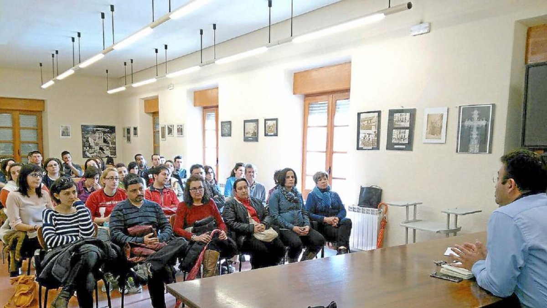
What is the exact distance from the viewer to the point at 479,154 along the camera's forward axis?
368 centimetres

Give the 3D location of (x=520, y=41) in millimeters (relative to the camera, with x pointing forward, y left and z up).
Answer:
(3492, -2457, 1119)

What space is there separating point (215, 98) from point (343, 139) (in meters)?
3.46

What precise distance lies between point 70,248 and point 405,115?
3.73 meters

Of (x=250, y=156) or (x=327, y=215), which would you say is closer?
(x=327, y=215)

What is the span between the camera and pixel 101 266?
2.87 meters

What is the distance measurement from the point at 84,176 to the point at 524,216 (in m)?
4.51

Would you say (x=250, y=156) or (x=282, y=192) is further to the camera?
(x=250, y=156)

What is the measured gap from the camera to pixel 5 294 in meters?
3.47

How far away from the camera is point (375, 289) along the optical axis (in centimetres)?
172

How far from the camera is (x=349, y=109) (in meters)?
4.94

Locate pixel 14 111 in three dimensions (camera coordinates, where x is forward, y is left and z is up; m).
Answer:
(9.78, 7.21, 1.18)

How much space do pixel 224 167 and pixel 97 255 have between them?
469 centimetres

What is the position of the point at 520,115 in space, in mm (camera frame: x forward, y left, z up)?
(3594, -2524, 392)

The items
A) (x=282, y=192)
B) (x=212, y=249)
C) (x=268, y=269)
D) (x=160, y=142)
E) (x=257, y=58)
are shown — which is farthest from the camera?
(x=160, y=142)

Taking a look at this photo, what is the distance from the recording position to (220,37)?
6.70 meters

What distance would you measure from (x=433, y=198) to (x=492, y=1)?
214 centimetres

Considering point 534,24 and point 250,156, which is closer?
point 534,24

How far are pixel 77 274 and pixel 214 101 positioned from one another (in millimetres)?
5511

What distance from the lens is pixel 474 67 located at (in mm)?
3674

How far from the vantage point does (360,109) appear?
4773 mm

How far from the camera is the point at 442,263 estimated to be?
2102mm

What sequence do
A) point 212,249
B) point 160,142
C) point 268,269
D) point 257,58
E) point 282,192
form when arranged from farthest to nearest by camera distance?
point 160,142 → point 257,58 → point 282,192 → point 212,249 → point 268,269
